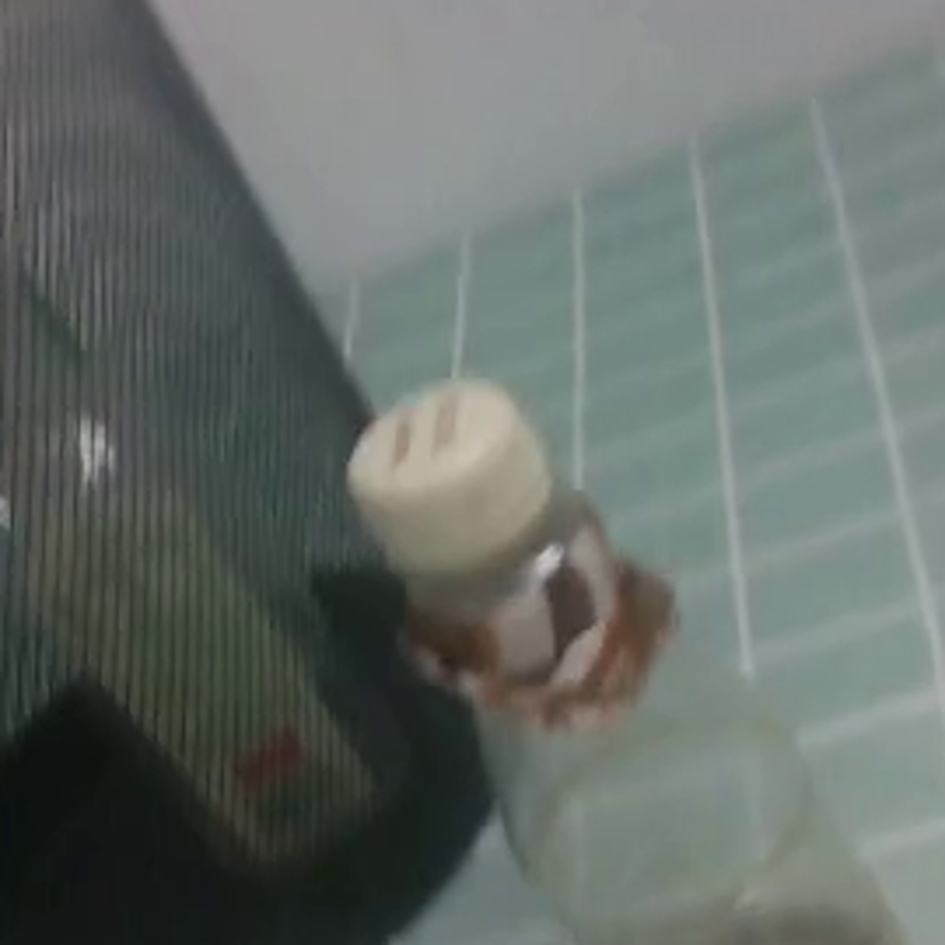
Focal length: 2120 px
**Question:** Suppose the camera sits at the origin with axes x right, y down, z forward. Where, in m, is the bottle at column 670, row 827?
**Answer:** (0.037, 0.060, 0.398)

